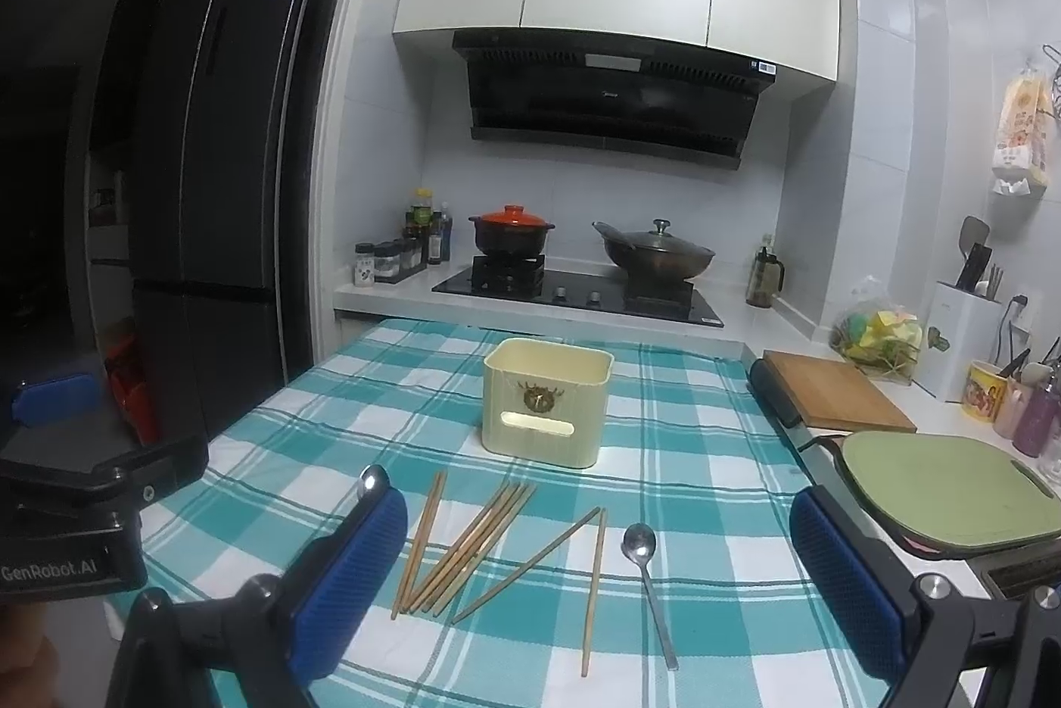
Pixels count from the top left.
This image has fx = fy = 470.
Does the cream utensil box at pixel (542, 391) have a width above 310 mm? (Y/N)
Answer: N
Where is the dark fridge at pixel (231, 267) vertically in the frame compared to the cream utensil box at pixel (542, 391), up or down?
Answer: Up
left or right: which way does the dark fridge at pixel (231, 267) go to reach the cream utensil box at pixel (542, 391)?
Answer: Right
